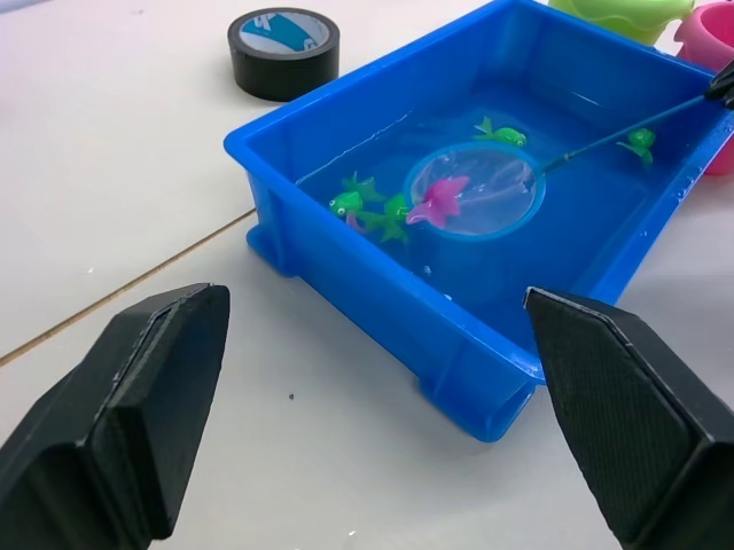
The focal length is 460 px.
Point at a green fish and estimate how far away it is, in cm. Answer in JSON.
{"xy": [365, 188], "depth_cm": 26.6}
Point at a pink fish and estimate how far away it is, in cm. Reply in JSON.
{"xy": [439, 205], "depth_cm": 25.3}
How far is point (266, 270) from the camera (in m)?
0.25
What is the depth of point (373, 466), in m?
0.19
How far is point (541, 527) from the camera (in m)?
0.18
